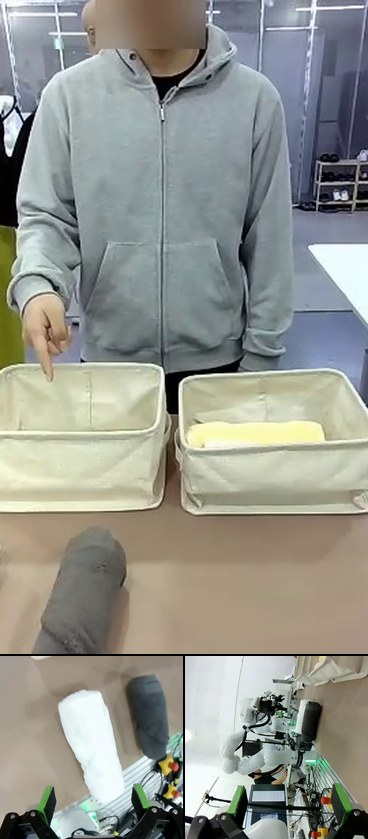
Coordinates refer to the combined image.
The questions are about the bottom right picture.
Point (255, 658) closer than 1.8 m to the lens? No.
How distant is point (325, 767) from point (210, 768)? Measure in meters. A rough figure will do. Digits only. 4.2
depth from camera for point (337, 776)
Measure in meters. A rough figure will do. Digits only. 0.8
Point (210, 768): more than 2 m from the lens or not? Yes.
